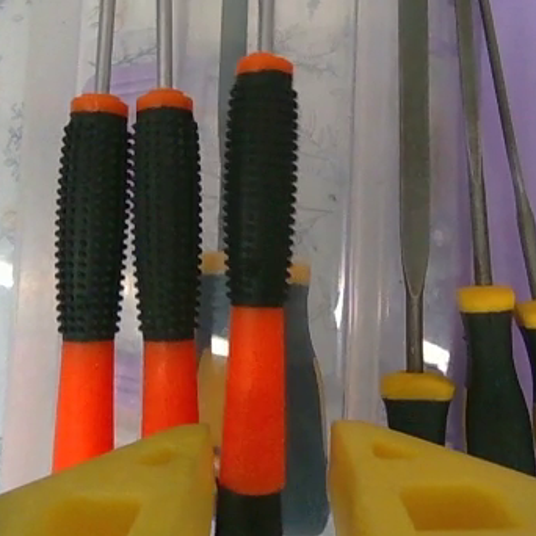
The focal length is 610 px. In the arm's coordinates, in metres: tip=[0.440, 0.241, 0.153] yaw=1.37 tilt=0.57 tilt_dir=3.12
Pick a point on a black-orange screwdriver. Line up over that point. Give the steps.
Black-orange screwdriver: pixel (259, 296)
Spot straight below the gripper: (276, 446)
Error right in the picture ~ -0.003 m
Error up in the picture ~ 0.024 m
Picture right, in the arm's axes = (cos(yaw), sin(yaw)) = (cos(1.37), sin(1.37)) = (0.199, 0.980)
Picture up, in the arm's axes = (-sin(yaw), cos(yaw)) = (-0.980, 0.199)
Move = error right * picture right + error up * picture up = -0.003 * (0.199, 0.980) + 0.024 * (-0.980, 0.199) = (-0.024, 0.002) m
Goal = tip + move = (0.440, 0.241) + (-0.024, 0.002) = (0.416, 0.243) m
Length of the move = sqrt((-0.024)**2 + 0.002**2) = 0.024 m
Lined up before the move (within 0.02 m)? 0.024 >= 0.02, so no
